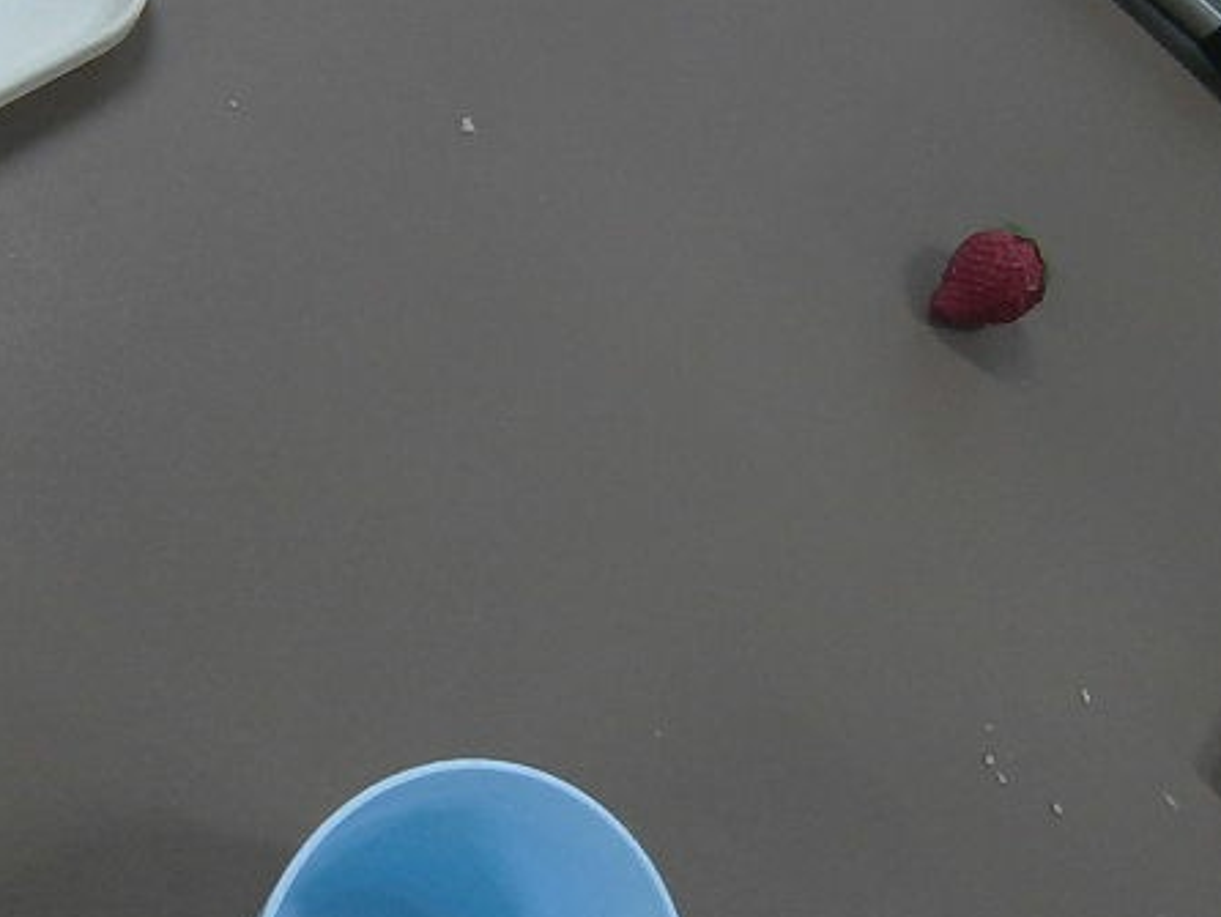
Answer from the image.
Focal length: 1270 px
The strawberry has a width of 3.0 centimeters.
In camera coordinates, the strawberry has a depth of 40.2 centimeters.
